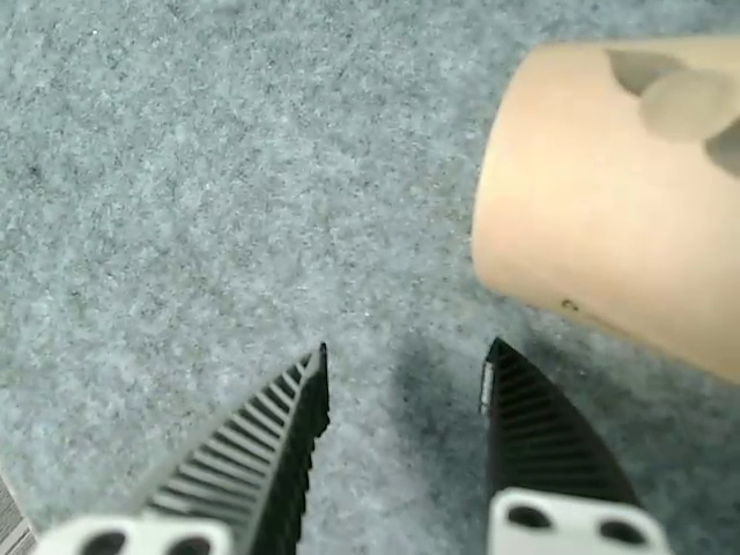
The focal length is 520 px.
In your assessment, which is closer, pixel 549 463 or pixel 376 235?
pixel 549 463

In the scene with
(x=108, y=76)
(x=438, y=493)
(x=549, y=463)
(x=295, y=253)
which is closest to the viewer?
(x=549, y=463)

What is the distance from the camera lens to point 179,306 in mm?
166

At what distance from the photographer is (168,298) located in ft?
0.55

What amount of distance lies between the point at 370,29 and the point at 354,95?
2.3 centimetres

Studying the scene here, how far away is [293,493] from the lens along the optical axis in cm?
9.6

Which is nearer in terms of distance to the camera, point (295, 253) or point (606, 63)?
point (606, 63)

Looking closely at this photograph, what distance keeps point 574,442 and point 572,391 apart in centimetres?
3.8

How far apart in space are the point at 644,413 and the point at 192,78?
17.2 cm

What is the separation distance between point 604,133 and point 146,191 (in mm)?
148

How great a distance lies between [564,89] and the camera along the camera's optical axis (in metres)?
0.09

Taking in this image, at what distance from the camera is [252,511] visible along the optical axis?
78 mm

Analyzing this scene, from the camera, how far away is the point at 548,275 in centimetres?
9.6

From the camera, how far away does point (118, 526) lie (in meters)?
0.07

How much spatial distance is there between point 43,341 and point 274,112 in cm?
11.2

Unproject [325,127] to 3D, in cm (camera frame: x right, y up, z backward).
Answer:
(-1.3, 4.6, -16.2)

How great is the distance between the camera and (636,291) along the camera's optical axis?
3.38 inches

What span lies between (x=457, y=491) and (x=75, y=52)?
0.686ft

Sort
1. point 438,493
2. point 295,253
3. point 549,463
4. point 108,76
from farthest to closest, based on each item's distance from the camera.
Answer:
point 108,76
point 295,253
point 438,493
point 549,463

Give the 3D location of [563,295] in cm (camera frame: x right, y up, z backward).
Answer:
(3.6, -0.3, -9.7)

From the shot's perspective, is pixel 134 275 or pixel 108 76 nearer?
pixel 134 275

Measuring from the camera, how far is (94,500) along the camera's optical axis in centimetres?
16.3

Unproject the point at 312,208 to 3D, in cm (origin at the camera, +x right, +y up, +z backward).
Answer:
(-1.7, 2.1, -15.7)
